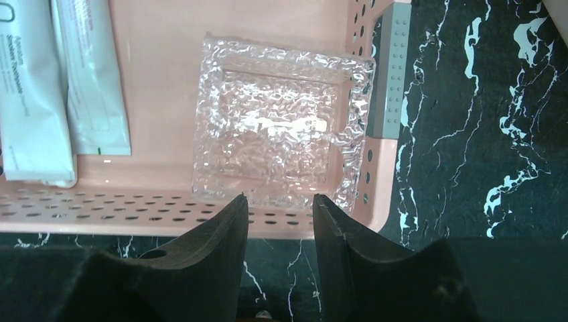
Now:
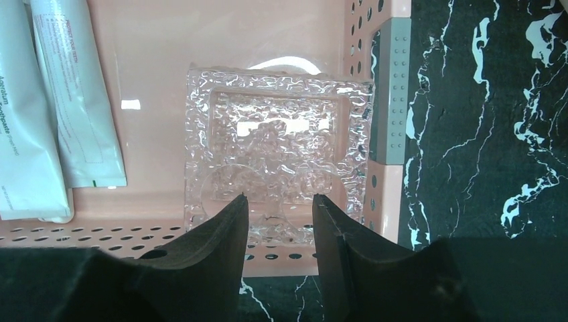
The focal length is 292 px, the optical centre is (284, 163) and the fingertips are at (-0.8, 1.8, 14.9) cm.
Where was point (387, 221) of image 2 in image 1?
[380, 201]
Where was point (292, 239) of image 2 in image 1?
[292, 203]
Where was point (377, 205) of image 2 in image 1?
[371, 179]
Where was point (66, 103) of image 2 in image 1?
[79, 69]
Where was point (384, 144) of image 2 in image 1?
[381, 120]
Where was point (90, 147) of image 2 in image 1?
[97, 115]
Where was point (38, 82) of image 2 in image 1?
[52, 46]
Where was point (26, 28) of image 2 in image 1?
out of view
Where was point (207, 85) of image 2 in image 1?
[222, 53]
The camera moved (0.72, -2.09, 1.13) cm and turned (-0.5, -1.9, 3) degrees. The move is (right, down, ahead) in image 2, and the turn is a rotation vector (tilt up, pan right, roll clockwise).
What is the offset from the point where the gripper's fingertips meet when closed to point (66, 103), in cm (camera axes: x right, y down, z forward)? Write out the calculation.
Match in image 1: (79, 69)
Lens distortion: small
Corrected for the turn = (79, 69) rotated by (0.5, 1.9, -3) degrees = (88, 79)
Shift in y = 79 - 103 = -24 px
Pixels from centre = 79 - 163 = -84 px
Depth = (focal length * move down - pixels from centre * move ahead) / shift = (292 * (-2.09) - (-84) * 1.13) / (-24) = (-610.28 - (-94.92)) / (-24) = -515.36 / (-24) = 21.5 cm
Right of the camera ~ -16.3 cm
Down from the camera ~ -4.5 cm
Offset = (right, down, depth) - fingertips = (-16.3, -4.5, 21.5) - (-0.8, 1.8, 14.9) = (-15.5, -6.3, 6.6) cm
Between the fingers? no
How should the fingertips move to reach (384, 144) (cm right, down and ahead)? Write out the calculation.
Match in image 1: (381, 120)
Lens distortion: small
Corrected for the turn = (381, 120) rotated by (0.5, 1.9, -3) degrees = (390, 112)
Shift in y = 112 - 144 = -32 px
Pixels from centre = 112 - 163 = -51 px
Depth = (focal length * move down - pixels from centre * move ahead) / shift = (292 * (-2.09) - (-51) * 1.13) / (-32) = (-610.28 - (-57.63)) / (-32) = -552.65 / (-32) = 17.3 cm
Right of the camera = (x - centre x) * depth / focal length = (384 - 284) * 17.3 / 292 = 5.9 cm
Down from the camera = (y - centre y) * depth / focal length = (144 - 163) * 17.3 / 292 = -1.1 cm
Offset = (right, down, depth) - fingertips = (5.9, -1.1, 17.3) - (-0.8, 1.8, 14.9) = (6.7, -2.9, 2.4) cm
Between the fingers? no
